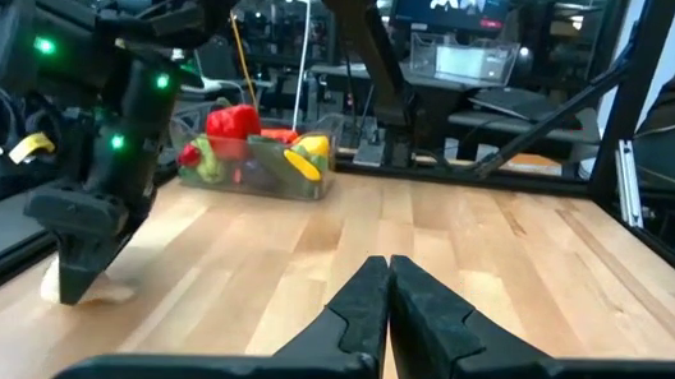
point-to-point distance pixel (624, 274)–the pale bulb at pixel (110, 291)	547 mm
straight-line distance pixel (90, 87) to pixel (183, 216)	259 mm
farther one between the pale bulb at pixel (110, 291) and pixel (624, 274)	pixel (624, 274)
